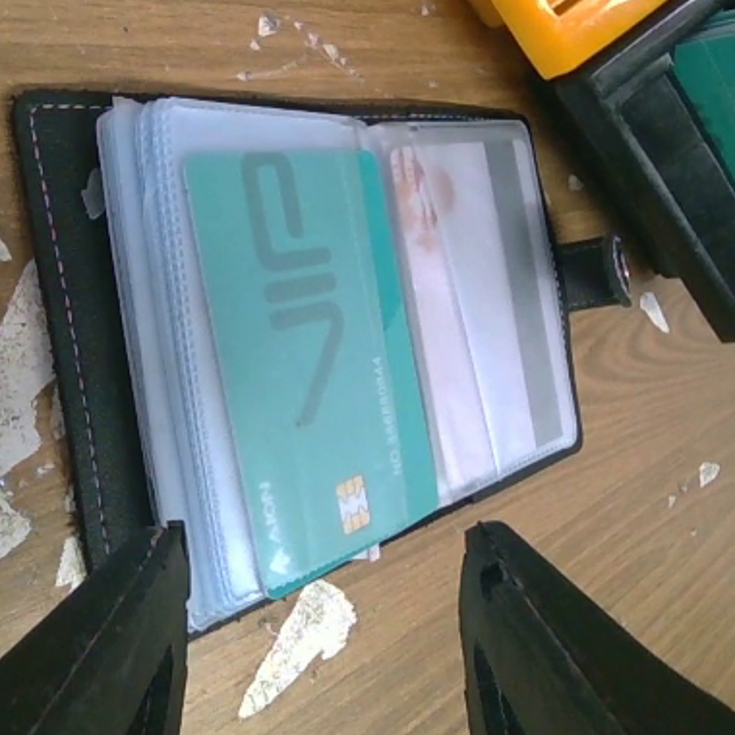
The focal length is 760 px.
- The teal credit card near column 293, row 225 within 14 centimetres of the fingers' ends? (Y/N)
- Y
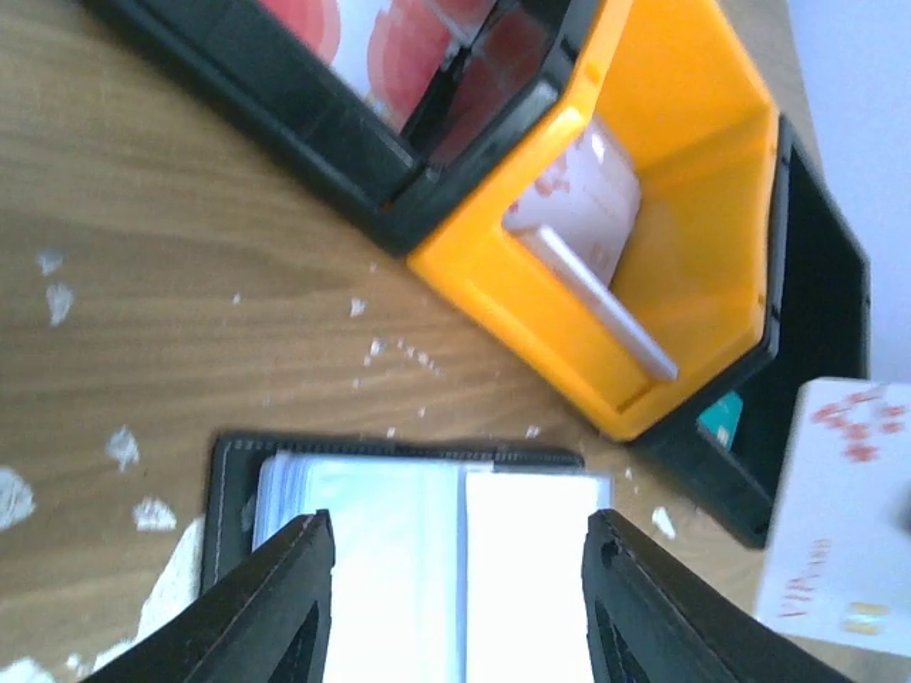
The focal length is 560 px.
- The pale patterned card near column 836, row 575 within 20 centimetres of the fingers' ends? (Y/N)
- Y
